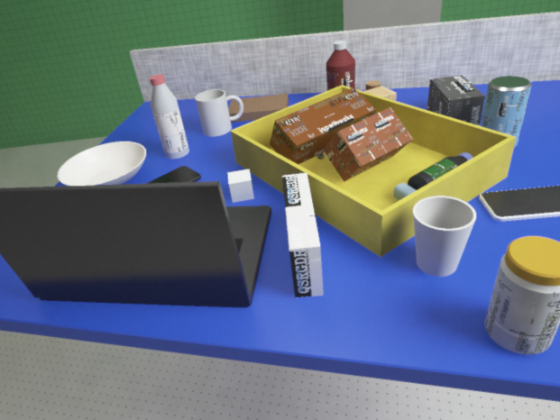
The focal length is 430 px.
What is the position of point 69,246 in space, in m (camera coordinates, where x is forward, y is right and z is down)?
(0.528, -0.267, 0.046)

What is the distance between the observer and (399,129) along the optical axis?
2.604 feet

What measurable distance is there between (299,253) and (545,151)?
1.816ft

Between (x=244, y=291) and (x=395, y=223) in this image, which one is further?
(x=395, y=223)

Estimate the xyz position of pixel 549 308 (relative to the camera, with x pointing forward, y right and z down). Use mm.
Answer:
(439, 260, 96)

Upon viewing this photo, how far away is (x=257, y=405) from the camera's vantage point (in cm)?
134.6

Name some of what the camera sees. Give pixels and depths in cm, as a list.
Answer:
- phone (537, 203): 68.6 cm
- mug (215, 112): 99.5 cm
- bottle (340, 67): 101.4 cm
- jar (531, 294): 43.4 cm

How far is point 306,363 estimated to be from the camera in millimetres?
519

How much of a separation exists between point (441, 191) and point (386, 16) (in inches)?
57.45

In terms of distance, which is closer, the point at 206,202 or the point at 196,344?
the point at 206,202

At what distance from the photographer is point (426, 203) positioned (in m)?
0.591

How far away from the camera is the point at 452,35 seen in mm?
1059

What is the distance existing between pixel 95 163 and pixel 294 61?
1.897ft

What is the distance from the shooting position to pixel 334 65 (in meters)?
1.018

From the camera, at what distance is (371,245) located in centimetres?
63.8

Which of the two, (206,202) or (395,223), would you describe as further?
(395,223)

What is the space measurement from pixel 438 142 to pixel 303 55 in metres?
0.477

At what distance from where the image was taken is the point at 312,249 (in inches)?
21.06
